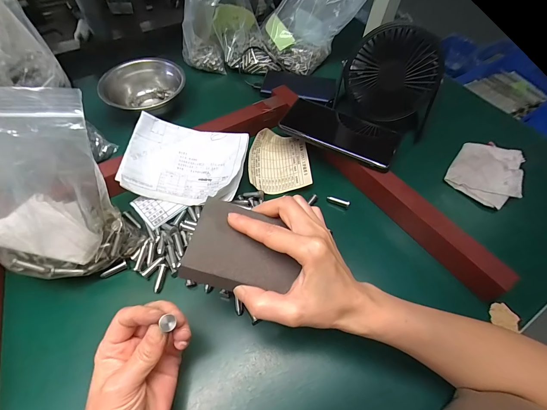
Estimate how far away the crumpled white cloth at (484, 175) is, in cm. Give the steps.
Endpoints: (444, 176), (523, 176)
True span ≈ 11.5 cm
Apparent span = 523 − 444 = 79 px
Focal length ≈ 280 px
Depth = focal length × true span / apparent span = 280 × 11.5 / 79 = 40.8 cm
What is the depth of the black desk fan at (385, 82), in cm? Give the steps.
Endpoints: (411, 23), (371, 122)
True span ≈ 15.6 cm
Apparent span = √((411 − 371)² + (122 − 23)²) = 107 px
Depth = focal length × true span / apparent span = 280 × 15.6 / 107 = 40.8 cm
